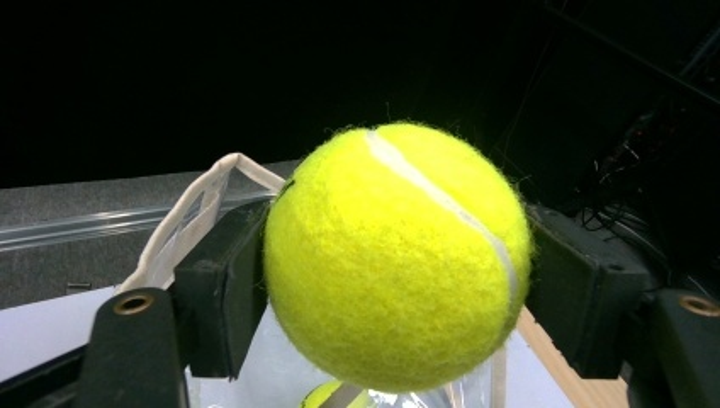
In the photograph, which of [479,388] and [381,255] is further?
[479,388]

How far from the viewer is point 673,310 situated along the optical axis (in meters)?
0.060

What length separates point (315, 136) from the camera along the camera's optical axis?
137.8cm

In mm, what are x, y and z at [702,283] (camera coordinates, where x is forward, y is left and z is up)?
(1424, -1330, -309)

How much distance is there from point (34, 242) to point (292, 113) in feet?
2.827

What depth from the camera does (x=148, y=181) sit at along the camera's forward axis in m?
1.313

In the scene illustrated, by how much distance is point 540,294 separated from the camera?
0.275 ft

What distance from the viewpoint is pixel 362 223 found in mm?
69

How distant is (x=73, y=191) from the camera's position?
48.13 inches

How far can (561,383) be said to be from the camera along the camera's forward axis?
38.6 cm

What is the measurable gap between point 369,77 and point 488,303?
1.308 m

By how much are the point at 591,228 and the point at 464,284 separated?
179.2 cm

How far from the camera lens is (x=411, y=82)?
139.8cm

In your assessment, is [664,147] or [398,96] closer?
[398,96]

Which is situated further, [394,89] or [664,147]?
[664,147]

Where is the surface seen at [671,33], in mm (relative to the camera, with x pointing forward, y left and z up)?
(1119, -952, 519)

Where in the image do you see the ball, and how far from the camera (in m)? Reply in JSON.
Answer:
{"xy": [399, 255], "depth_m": 0.068}

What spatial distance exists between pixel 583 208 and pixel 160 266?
175.7cm
